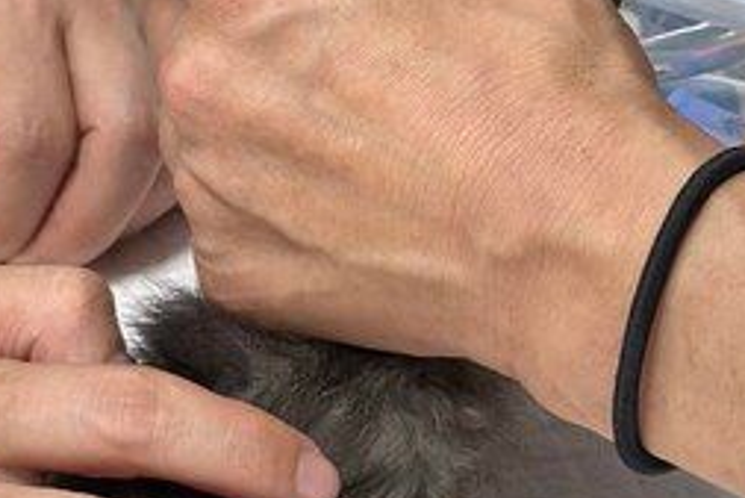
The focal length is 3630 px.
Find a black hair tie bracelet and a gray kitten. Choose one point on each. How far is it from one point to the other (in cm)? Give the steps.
Black hair tie bracelet: pixel (658, 287), depth ≈ 62.0 cm
Gray kitten: pixel (366, 411), depth ≈ 67.4 cm
Offset across the image ≈ 5.9 cm
Depth offset = 67.4 - 62.0 = 5.4 cm
Straight-line distance = √(offset across the image² + depth offset²) = √(5.9² + 5.4²) = 8.0 cm
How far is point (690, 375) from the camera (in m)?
0.624
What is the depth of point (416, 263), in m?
0.646
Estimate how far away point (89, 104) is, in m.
0.750
